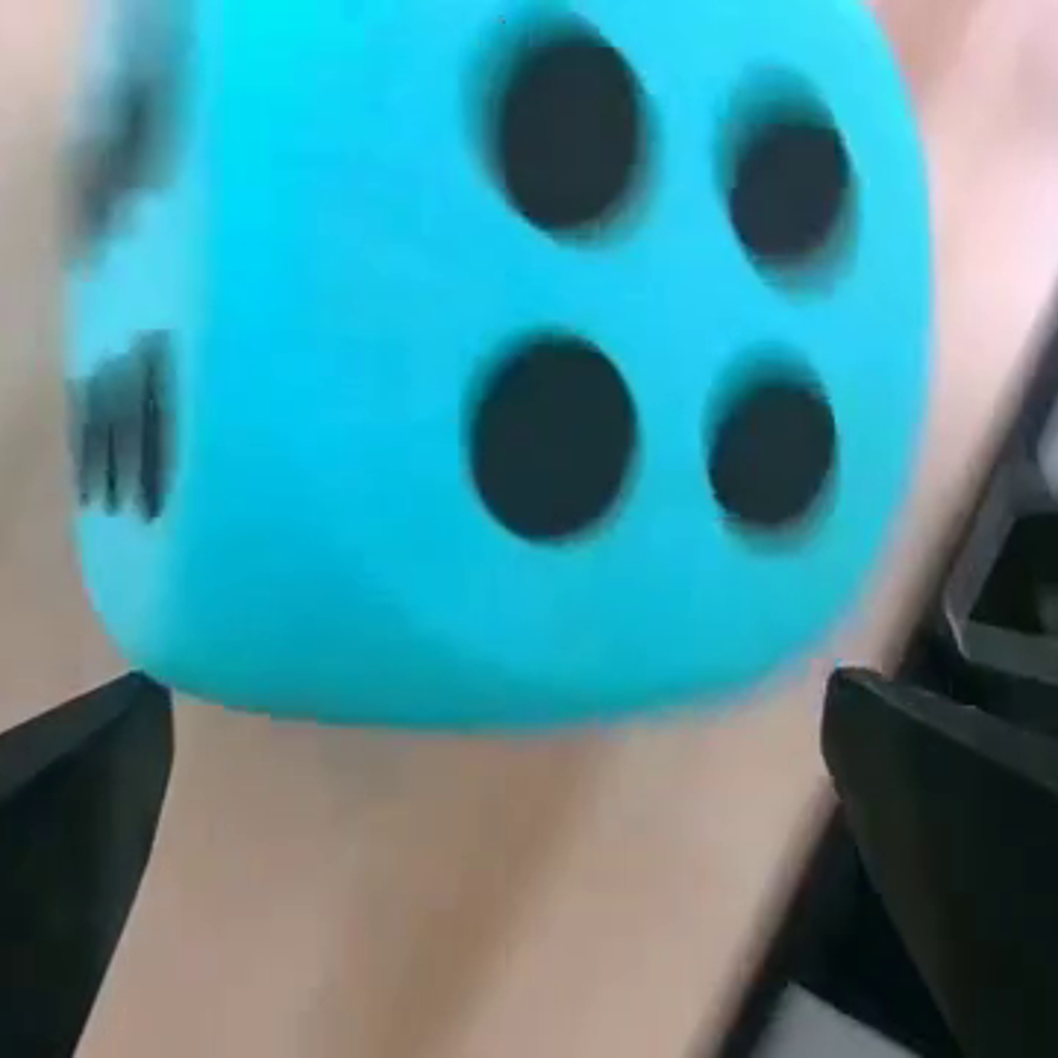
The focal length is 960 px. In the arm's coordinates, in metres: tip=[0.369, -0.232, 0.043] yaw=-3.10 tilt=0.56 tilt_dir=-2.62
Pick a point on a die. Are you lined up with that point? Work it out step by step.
Die: pixel (498, 351)
Spot straight below the gripper: (507, 703)
Error right in the image ≈ -0.017 m
Error up in the image ≈ 0.037 m
Image right, in the arm's axes = (cos(yaw), sin(yaw)) = (cos(-3.10), sin(-3.10)) = (-0.999, -0.042)
Image up, in the arm's axes = (-sin(yaw), cos(yaw)) = (0.042, -0.999)
Move = error right × image right + error up × image up = -0.017 × (-0.999, -0.042) + 0.037 × (0.042, -0.999) = (0.019, -0.036) m
New position = tip + move = (0.369, -0.232) + (0.019, -0.036) = (0.388, -0.268) m
Length of the move = √(0.019² + (-0.036)²) = 0.041 m
Lined up (within 0.02 m)? 0.041 ≥ 0.02, so no
